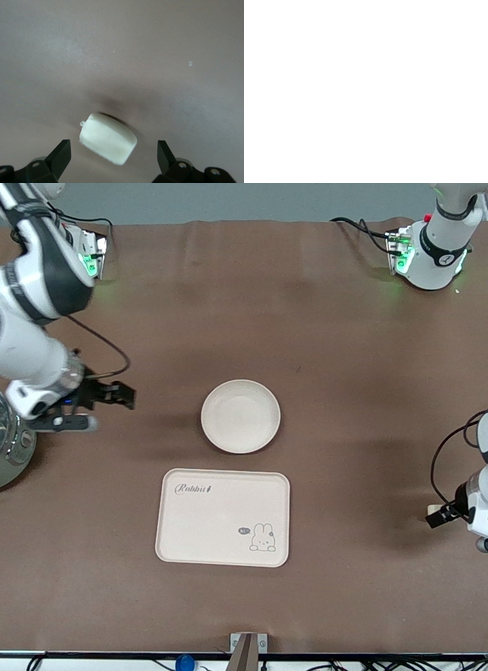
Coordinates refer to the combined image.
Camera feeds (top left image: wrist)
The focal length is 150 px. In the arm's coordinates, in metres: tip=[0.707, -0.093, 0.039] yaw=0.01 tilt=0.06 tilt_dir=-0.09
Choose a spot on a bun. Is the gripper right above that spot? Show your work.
Bun: pixel (108, 139)
Where the gripper would land: (113, 149)
Error right in the picture ≈ -0.006 m
Error up in the picture ≈ 0.010 m
Picture right, in the arm's axes = (cos(yaw), sin(yaw)) = (cos(0.01), sin(0.01)) = (1.000, 0.010)
Picture up, in the arm's axes = (-sin(yaw), cos(yaw)) = (-0.010, 1.000)
Move = error right × picture right + error up × picture up = -0.006 × (1.000, 0.010) + 0.010 × (-0.010, 1.000) = (-0.006, 0.010) m
Goal = tip + move = (0.707, -0.093) + (-0.006, 0.010) = (0.701, -0.083) m
Length of the move = √((-0.006)² + 0.010²) = 0.012 m
Lined up (within 0.02 m)? 0.012 < 0.02, so yes
